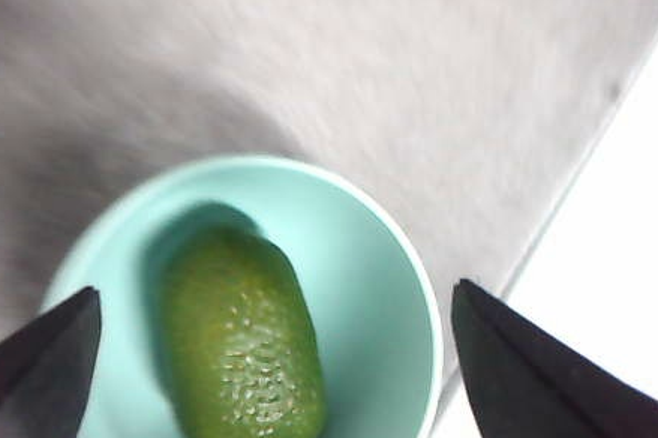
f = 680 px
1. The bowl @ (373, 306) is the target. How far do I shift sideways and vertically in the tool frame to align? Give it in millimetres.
Shift 31 mm to the right and 64 mm down.
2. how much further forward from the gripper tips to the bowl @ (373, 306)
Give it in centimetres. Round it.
About 9 cm along the axis.
